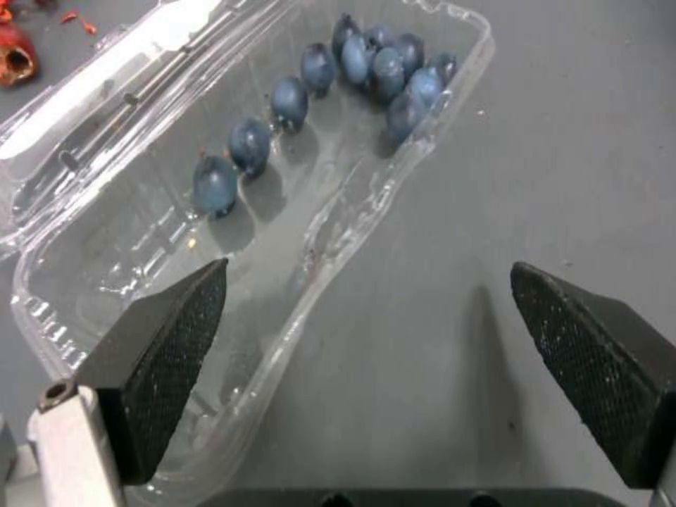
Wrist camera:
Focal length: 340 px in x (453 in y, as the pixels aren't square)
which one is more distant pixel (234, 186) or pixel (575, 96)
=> pixel (575, 96)
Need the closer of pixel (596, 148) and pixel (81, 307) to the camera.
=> pixel (81, 307)
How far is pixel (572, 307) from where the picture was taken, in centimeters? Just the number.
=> 9
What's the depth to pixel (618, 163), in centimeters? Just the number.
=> 16
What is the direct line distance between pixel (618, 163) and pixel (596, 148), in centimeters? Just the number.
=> 1
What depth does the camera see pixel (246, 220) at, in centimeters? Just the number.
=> 15
